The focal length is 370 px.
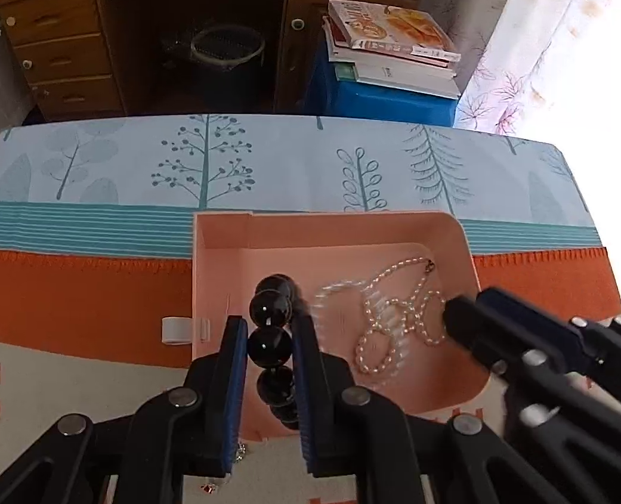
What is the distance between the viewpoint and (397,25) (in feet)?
2.06

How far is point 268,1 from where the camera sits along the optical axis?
0.96 meters

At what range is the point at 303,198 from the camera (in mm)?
289

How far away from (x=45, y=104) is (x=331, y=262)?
1234 millimetres

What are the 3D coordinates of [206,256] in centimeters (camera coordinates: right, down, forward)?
(-7.1, 0.4, 24.5)

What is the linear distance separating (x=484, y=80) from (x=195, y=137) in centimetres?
63.8

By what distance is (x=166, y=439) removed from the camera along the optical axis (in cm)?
6.6

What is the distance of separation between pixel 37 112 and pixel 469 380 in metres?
1.49

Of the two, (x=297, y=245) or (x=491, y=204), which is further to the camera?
(x=491, y=204)

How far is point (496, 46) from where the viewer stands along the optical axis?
578mm

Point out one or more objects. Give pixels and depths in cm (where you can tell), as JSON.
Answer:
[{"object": "pink tray", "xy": [220, 233], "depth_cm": 23.2}, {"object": "black bead bracelet", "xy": [272, 311]}, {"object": "pearl necklace", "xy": [399, 311]}]

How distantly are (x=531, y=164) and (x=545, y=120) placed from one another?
7.61 inches

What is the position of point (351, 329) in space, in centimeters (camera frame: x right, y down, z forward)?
(2.8, 5.3, 24.6)

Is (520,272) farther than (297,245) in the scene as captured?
Yes

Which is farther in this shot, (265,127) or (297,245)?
(265,127)

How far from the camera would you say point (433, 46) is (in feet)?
2.02

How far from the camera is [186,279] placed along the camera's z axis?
0.24 meters

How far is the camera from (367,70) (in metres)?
0.64
